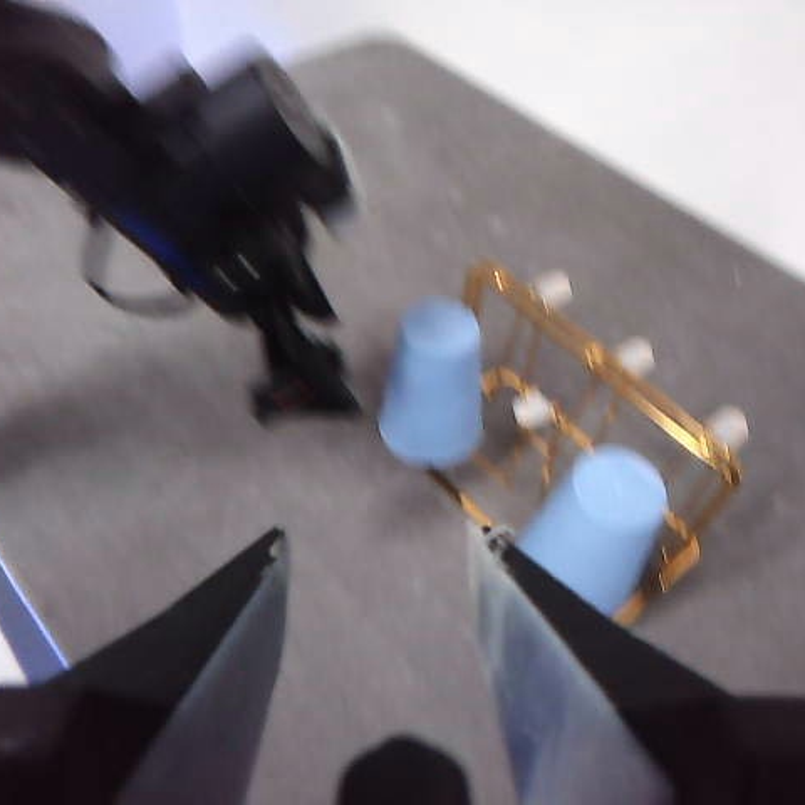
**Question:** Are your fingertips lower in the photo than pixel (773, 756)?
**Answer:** Nope

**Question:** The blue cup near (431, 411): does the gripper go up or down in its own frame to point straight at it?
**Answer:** Down

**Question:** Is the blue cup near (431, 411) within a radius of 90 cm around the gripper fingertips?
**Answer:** Yep

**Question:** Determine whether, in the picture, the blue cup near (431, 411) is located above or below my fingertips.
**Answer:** Above

